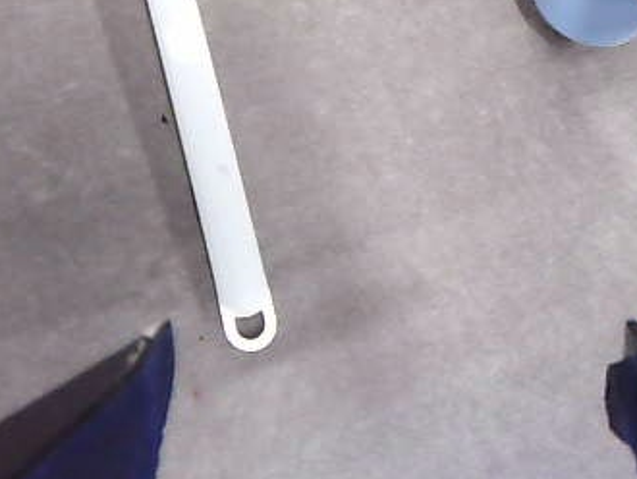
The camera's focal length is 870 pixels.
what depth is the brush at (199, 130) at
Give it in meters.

Close to 0.340m.

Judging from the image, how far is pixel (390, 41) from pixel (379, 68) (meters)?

They're about 0.016m apart.

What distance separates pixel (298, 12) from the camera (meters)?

Pixel (298, 12) sits about 0.387m away.

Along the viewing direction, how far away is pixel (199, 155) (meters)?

About 0.338m.

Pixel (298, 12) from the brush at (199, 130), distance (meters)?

I'd say 0.083m.

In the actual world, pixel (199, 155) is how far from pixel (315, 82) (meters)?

Approximately 0.068m.

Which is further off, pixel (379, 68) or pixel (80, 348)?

I think pixel (379, 68).

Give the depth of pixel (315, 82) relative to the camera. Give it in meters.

Its depth is about 0.376m.

